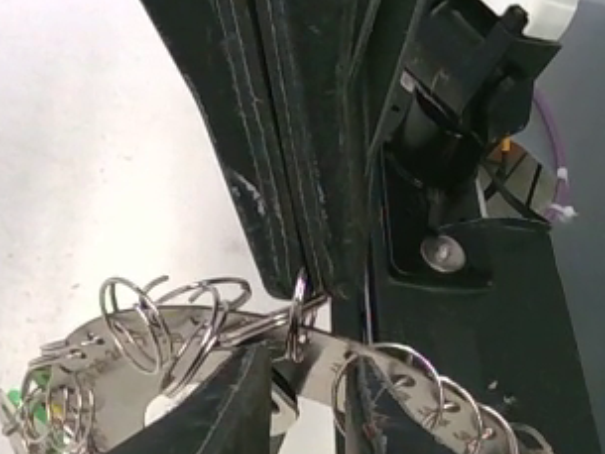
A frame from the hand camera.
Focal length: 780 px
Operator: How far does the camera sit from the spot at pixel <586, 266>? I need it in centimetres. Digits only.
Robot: 54
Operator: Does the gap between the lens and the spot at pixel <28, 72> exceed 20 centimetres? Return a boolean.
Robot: true
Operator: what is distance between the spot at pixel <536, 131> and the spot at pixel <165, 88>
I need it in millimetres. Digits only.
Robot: 288
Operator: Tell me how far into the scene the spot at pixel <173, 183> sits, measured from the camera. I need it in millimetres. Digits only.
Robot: 503
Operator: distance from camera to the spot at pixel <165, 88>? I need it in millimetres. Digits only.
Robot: 555
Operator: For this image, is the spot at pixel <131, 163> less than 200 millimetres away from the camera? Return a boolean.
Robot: false
